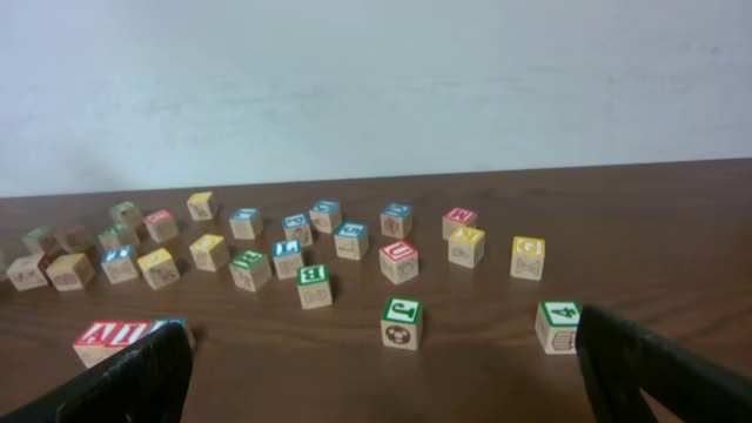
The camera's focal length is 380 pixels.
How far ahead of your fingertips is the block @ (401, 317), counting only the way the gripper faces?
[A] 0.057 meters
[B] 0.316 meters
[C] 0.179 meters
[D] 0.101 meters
C
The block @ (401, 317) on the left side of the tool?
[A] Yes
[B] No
B
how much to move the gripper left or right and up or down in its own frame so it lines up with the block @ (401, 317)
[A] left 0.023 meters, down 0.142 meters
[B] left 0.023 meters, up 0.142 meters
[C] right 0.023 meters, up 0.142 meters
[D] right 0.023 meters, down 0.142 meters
D
